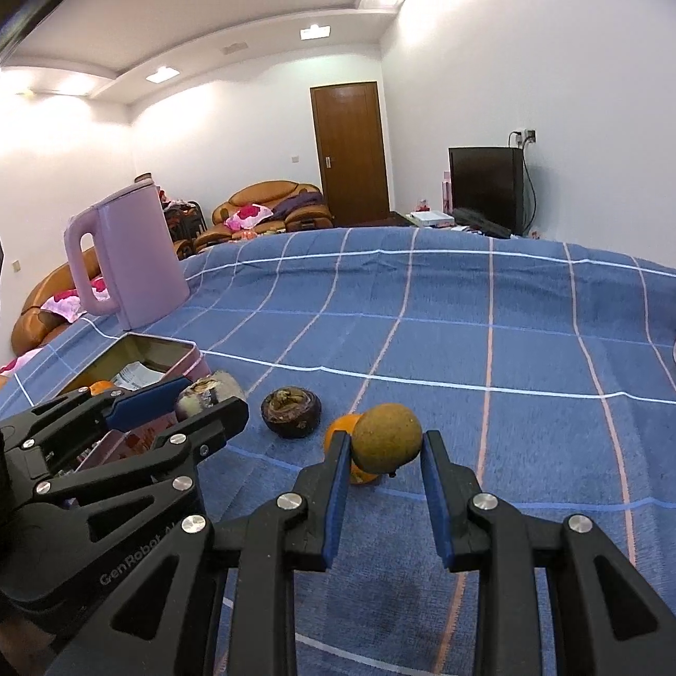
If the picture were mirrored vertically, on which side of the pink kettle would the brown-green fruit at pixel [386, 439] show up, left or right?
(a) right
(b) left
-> a
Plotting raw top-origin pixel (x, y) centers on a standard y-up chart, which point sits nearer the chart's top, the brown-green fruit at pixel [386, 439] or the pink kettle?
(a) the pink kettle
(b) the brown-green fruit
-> b
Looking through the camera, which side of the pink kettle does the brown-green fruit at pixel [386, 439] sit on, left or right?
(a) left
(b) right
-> b
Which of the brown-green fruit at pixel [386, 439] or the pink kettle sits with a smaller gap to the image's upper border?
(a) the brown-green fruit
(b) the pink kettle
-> b
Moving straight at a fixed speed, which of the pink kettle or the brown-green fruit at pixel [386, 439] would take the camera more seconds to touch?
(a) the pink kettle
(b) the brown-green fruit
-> a
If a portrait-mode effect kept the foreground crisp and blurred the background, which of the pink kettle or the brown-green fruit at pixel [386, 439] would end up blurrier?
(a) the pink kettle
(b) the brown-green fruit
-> a
